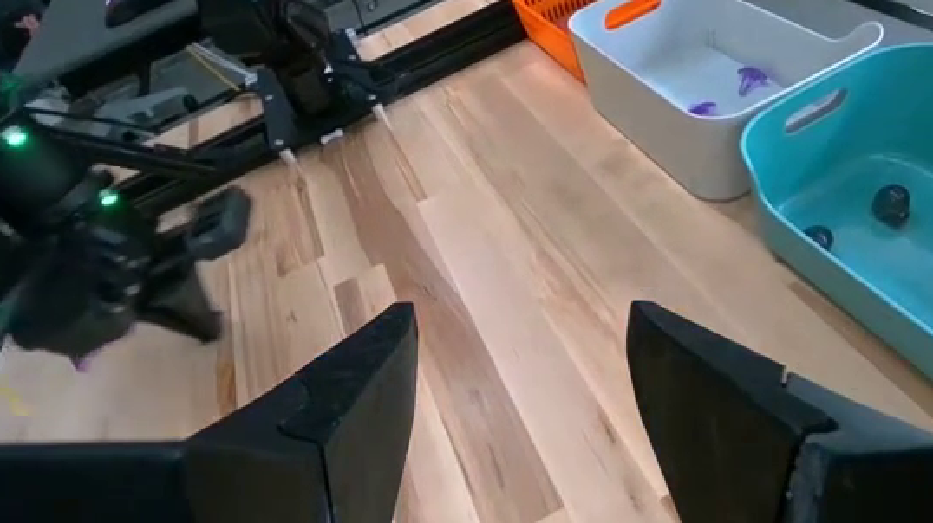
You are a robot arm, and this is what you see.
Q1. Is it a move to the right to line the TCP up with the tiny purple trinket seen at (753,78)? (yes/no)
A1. Yes

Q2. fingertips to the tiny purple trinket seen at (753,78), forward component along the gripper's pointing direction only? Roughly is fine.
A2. 0.38 meters

